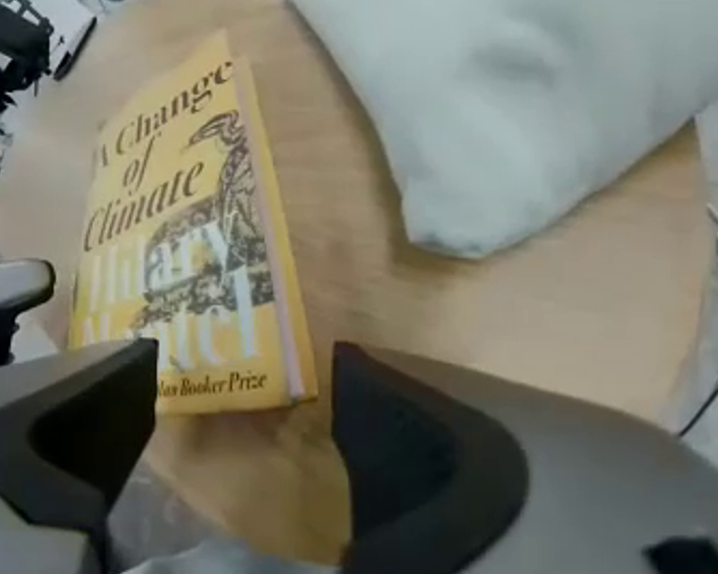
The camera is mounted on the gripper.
pixel [547, 177] observed depth:
9.0cm.
pixel [478, 366] to pixel [112, 424] straight line:
12.2cm.
camera-to-pixel [478, 366] distance:
13.3cm.
farther from viewpoint pixel [119, 418] vs pixel [99, 282]:
Pixel [99, 282].
pixel [136, 132] observed depth:
17.8cm.
distance from camera to pixel [95, 366]:
6.1cm.
pixel [112, 424] z-depth:
6.7cm.
